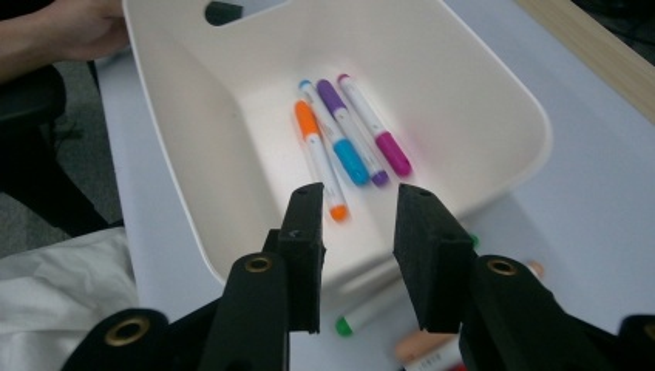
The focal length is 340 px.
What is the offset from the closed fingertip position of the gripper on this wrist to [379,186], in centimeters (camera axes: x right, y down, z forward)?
(3.9, -0.6, 19.7)

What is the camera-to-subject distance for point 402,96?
1.006 feet

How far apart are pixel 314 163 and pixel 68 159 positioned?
126.6cm

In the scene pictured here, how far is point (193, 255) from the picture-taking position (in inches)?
11.73

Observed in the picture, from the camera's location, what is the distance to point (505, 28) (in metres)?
0.40

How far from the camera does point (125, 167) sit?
344mm

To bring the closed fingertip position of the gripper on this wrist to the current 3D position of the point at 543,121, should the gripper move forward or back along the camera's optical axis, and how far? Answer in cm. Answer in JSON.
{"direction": "forward", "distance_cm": 4.9}

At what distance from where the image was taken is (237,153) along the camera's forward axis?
12.63 inches

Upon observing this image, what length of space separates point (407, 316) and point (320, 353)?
0.07 metres

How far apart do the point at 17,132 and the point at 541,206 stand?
52.8 centimetres

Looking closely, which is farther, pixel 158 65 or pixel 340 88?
pixel 340 88

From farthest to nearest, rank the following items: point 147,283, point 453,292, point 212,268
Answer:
point 147,283, point 212,268, point 453,292

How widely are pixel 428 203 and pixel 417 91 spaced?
0.699 ft

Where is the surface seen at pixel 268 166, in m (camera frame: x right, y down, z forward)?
(-0.057, -0.019, 0.324)

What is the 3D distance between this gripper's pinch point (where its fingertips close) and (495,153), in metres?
0.14

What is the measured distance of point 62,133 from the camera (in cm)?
124.7

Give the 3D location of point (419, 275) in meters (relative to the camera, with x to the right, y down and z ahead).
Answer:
(0.023, 0.022, 0.083)

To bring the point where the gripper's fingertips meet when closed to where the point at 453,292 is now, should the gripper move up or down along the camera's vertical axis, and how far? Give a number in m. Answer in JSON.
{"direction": "down", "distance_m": 0.018}

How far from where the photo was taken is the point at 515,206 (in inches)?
11.81

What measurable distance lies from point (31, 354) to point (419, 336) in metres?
0.32

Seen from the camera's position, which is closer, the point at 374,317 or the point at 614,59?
the point at 374,317

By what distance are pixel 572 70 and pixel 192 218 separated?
0.41 meters

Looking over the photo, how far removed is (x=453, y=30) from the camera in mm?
207

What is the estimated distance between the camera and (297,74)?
36.4 cm

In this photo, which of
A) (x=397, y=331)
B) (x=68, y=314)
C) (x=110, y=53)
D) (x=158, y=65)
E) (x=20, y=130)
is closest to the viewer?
(x=158, y=65)

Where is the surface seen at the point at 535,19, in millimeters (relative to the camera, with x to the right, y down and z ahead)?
(251, -200, 401)
